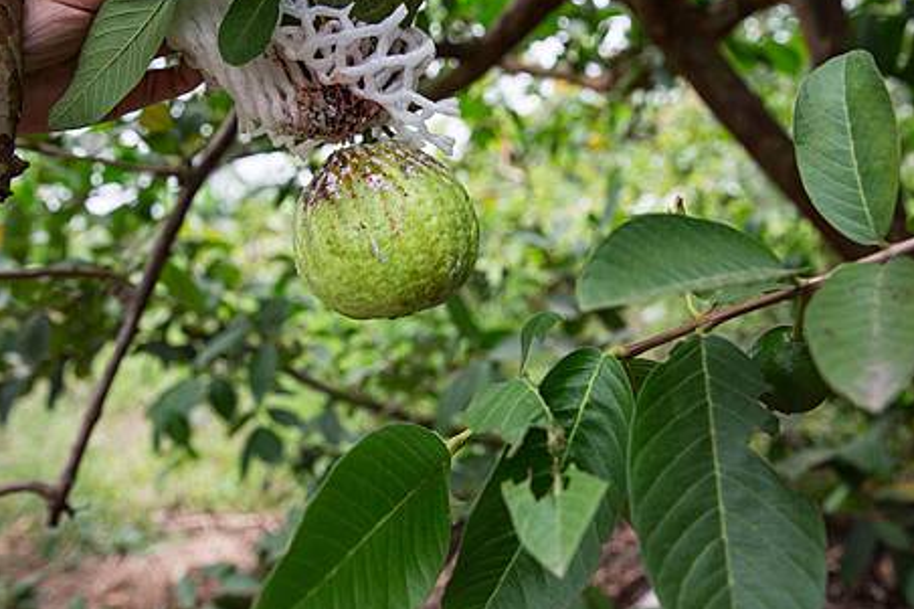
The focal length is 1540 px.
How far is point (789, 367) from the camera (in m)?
0.616
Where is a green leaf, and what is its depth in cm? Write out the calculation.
Location: (672, 262)
Edges: (579, 276), (769, 251)
Size in the image = sqrt((769 - 579)**2 + (276 - 251)**2) = 192 px
True size ~ 6.7 cm
Depth = focal length * true size / size in the image = 1540 * 6.7 / 192 = 53.7 cm
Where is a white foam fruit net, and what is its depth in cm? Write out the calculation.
Location: (320, 73)
Edges: (168, 39), (458, 106)
Size in the image = sqrt((458 - 168)**2 + (106 - 39)**2) = 298 px
True size ~ 12.9 cm
Depth = focal length * true size / size in the image = 1540 * 12.9 / 298 = 66.7 cm
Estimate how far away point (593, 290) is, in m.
0.522
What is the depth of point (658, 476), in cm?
53.9
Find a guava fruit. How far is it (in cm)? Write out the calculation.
Location: (385, 231)
Edges: (294, 233), (478, 229)
Size in the image = sqrt((478 - 294)**2 + (233 - 229)**2) = 184 px
True size ~ 7.8 cm
Depth = focal length * true size / size in the image = 1540 * 7.8 / 184 = 65.3 cm
